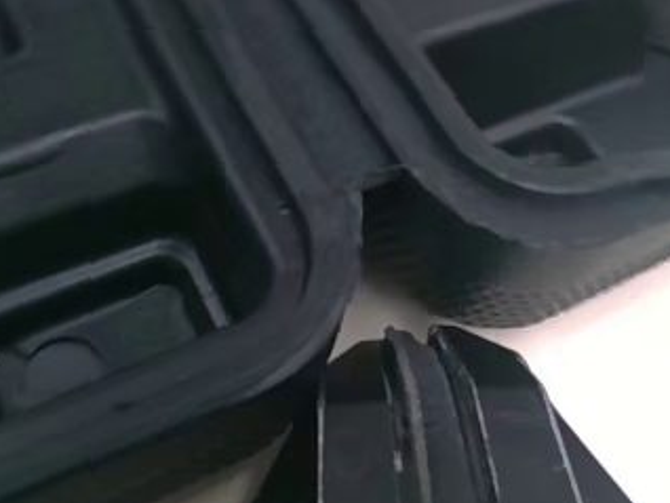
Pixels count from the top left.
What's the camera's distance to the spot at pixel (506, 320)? 10.9 cm
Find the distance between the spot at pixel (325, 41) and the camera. 10.5 cm
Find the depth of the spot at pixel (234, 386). 7.9 cm
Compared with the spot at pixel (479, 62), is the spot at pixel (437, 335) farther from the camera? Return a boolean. False
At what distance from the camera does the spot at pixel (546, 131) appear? 11.2 cm
